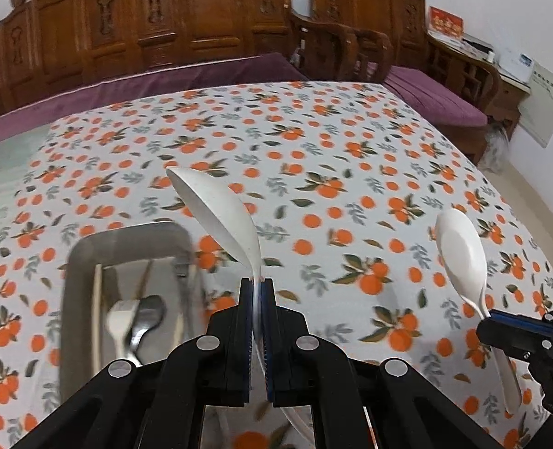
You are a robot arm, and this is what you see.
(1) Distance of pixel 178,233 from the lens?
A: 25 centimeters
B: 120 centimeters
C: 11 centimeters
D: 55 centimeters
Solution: A
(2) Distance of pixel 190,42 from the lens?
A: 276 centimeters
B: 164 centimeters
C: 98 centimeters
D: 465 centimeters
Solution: C
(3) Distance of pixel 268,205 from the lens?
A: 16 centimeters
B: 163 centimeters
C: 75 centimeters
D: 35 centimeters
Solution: D
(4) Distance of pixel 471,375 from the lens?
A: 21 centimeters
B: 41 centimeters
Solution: A
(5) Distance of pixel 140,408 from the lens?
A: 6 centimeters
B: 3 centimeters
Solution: A
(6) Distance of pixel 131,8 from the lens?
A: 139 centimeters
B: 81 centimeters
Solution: B
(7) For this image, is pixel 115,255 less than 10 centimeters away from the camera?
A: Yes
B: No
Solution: B
